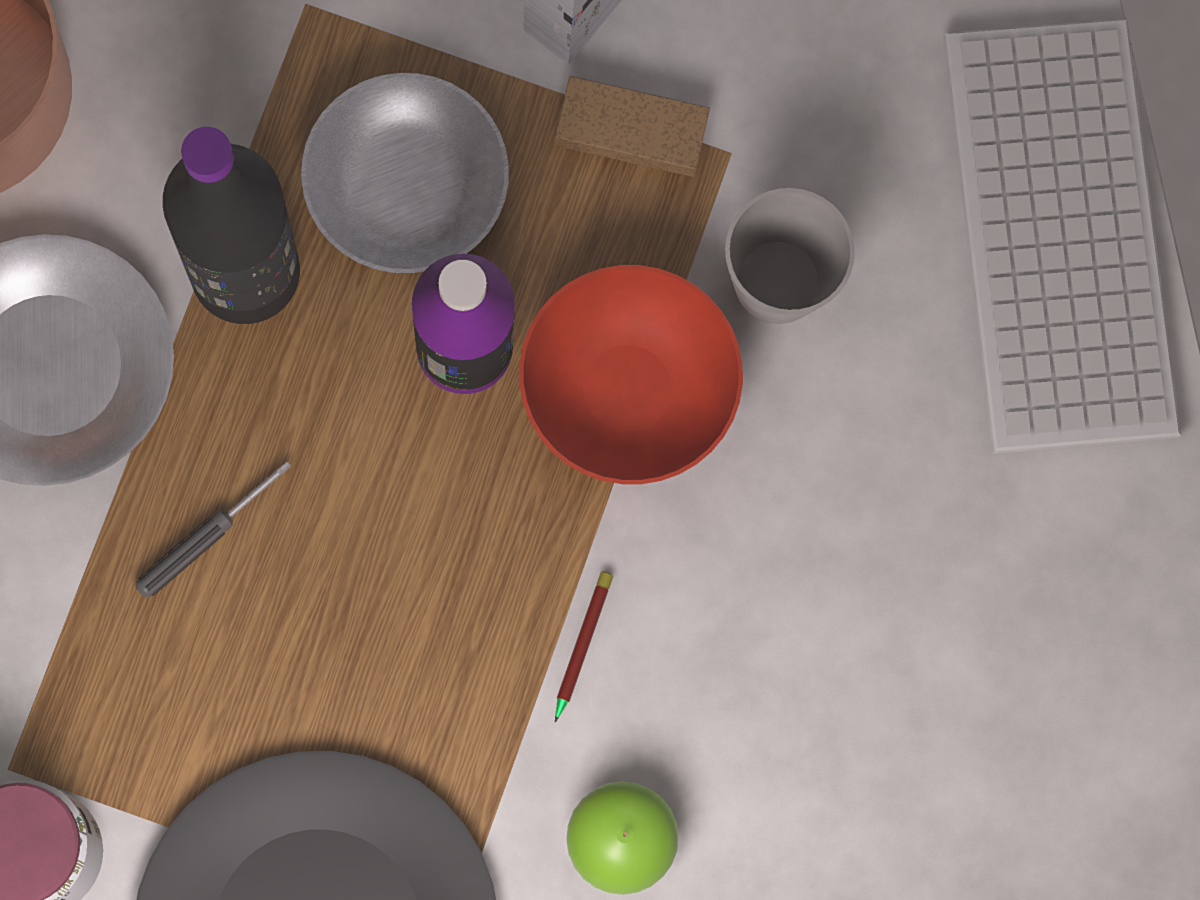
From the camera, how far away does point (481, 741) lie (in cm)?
208.6

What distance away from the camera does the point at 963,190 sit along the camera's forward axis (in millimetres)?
2157

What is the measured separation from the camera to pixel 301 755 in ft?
6.77

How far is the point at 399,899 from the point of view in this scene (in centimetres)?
206.1

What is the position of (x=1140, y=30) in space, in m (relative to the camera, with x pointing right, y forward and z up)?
(0.523, 2.990, 0.406)

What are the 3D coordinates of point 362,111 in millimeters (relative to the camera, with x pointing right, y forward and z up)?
(-165, 2146, 235)

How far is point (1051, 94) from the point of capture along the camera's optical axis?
216.5 centimetres

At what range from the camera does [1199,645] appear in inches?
83.30

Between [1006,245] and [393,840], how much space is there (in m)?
0.59

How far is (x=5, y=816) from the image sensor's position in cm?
195.6

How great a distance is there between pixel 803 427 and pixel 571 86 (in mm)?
287

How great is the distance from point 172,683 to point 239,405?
0.20m

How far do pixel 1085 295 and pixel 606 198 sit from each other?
0.34 m

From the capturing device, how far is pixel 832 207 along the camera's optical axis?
2072 millimetres
